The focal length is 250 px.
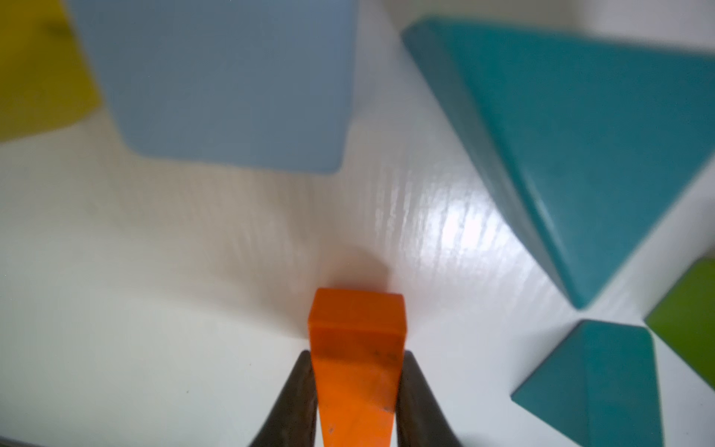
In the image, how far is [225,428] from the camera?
0.491 ft

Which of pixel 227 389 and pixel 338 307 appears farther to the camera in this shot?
pixel 227 389

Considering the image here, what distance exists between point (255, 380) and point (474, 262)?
113 mm

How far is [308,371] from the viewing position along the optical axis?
8.1 cm

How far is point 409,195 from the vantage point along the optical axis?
6.9cm

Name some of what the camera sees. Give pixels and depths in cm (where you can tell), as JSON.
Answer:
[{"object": "orange bar", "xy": [358, 328], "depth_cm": 7.0}, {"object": "pale-blue cube", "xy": [228, 85]}, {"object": "teal wedge", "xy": [581, 154]}]

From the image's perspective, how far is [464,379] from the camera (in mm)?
117

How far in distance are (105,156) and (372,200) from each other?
0.071 meters

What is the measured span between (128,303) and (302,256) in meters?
0.072

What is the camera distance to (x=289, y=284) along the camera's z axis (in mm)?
87

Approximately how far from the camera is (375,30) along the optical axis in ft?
0.164

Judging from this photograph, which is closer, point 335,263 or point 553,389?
point 335,263

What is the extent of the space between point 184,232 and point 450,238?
82 millimetres

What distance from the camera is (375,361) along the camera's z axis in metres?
0.075

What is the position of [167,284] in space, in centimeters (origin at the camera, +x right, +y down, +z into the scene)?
(-6.7, 2.1, 8.9)

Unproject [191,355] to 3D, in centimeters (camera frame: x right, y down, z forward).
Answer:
(-7.4, 5.6, 11.1)

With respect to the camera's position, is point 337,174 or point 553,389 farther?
point 553,389

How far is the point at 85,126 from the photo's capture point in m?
0.061
